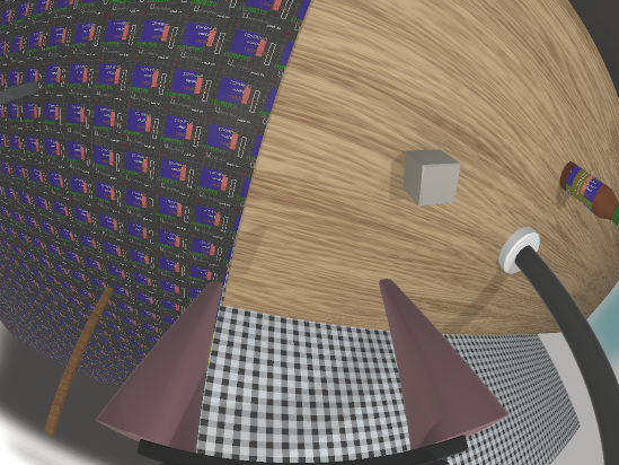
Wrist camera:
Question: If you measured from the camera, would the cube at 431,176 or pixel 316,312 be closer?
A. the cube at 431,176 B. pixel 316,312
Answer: A

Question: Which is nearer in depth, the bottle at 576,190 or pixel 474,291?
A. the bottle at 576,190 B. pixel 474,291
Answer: A

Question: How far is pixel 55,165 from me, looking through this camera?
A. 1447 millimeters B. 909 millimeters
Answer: B

